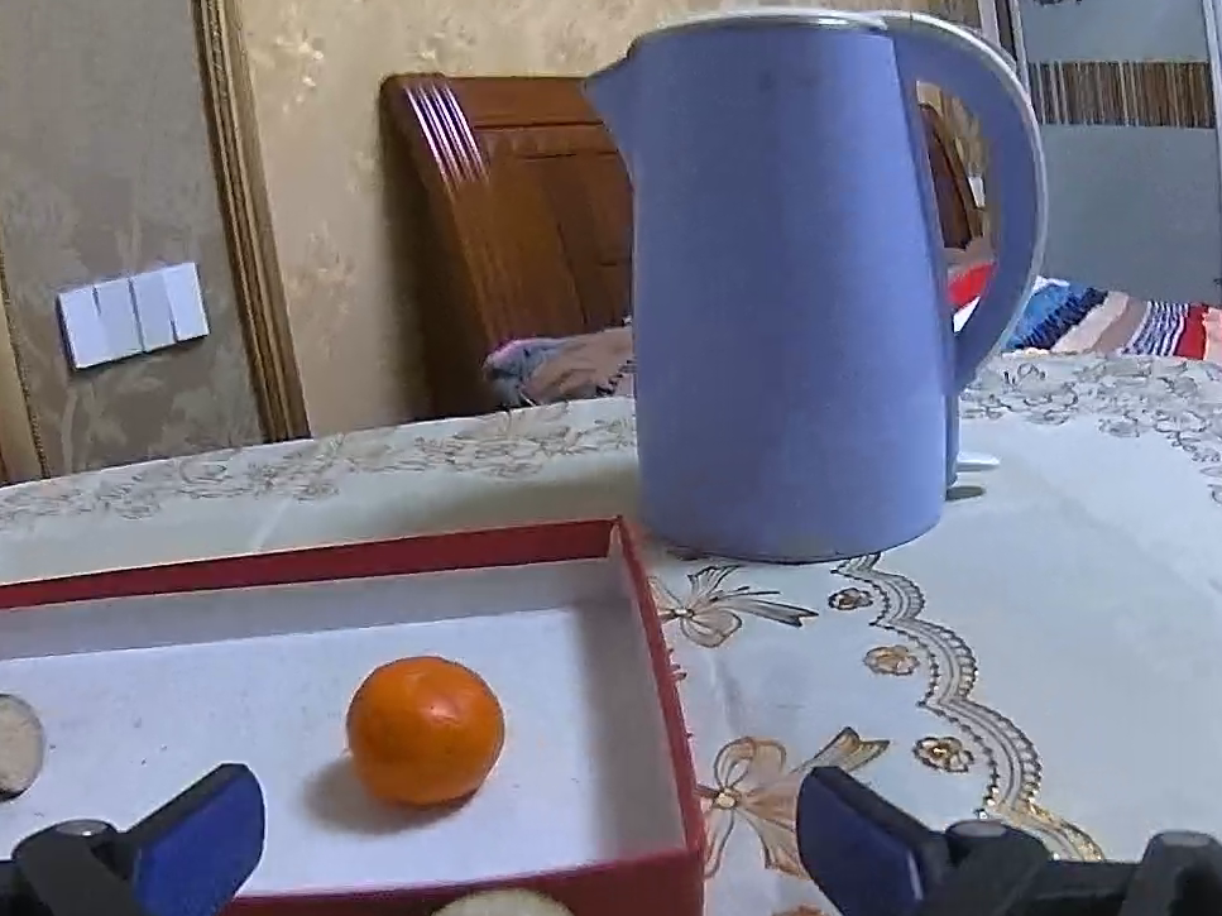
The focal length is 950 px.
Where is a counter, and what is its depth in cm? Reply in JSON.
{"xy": [1126, 633], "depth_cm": 29.2}
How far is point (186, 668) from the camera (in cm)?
35.8
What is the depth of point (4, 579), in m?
0.49
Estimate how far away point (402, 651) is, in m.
0.35
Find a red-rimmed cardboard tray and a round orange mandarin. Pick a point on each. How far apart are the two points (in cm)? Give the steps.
Red-rimmed cardboard tray: at (657, 686), depth ≈ 26.1 cm
Round orange mandarin: at (427, 730), depth ≈ 25.0 cm
Offset in the image plane ≈ 6.4 cm
Depth offset = 26.1 − 25.0 = 1.1 cm
Total distance = √(offset in the image plane² + depth offset²) = √(6.4² + 1.1²) = 6.5 cm
